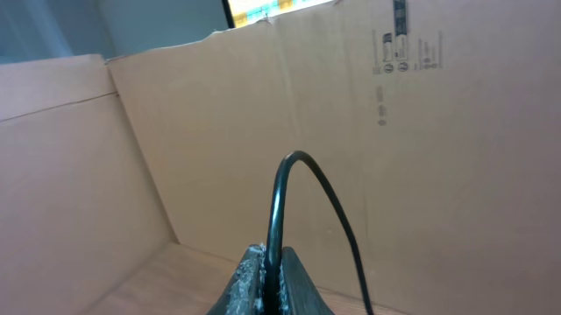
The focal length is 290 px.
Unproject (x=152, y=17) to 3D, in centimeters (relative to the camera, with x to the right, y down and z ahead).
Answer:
(-128.3, -140.9, 287.1)

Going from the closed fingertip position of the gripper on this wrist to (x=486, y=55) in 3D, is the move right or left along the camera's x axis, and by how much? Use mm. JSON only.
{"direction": "right", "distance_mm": 305}

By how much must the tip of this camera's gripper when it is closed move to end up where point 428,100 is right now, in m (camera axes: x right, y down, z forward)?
(0.255, -0.130, 0.385)

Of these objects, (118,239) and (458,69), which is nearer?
(458,69)

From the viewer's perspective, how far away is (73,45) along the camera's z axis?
2.987m

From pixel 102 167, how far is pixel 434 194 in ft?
3.401

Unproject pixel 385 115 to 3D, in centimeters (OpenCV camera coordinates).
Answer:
(20.0, -7.7, 52.9)

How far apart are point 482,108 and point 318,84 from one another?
0.919 ft

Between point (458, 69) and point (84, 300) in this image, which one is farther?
point (84, 300)

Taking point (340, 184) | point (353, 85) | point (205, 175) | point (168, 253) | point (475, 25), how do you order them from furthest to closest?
point (168, 253) > point (205, 175) > point (340, 184) > point (353, 85) > point (475, 25)

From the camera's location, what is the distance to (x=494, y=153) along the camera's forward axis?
46.4 centimetres

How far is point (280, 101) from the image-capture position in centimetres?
63.4

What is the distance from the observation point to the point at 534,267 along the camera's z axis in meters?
0.512

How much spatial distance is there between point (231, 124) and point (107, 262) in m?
0.760

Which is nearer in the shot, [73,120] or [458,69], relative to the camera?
[458,69]

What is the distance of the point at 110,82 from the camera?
1.015 meters

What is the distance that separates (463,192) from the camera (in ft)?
1.697

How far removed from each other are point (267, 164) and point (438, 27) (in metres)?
0.466

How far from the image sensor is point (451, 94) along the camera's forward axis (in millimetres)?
458

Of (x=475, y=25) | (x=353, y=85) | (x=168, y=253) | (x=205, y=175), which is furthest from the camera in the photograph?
(x=168, y=253)

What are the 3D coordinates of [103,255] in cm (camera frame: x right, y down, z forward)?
(-63.7, 36.3, 103.1)

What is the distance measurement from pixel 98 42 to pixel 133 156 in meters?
2.842

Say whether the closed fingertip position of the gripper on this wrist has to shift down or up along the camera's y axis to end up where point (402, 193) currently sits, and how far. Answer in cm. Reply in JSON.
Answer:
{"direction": "down", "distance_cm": 4.3}

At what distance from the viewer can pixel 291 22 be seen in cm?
53.8

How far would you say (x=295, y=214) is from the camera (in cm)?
76.8

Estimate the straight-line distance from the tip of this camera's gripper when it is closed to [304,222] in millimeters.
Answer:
688

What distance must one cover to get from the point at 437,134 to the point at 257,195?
49.0 cm
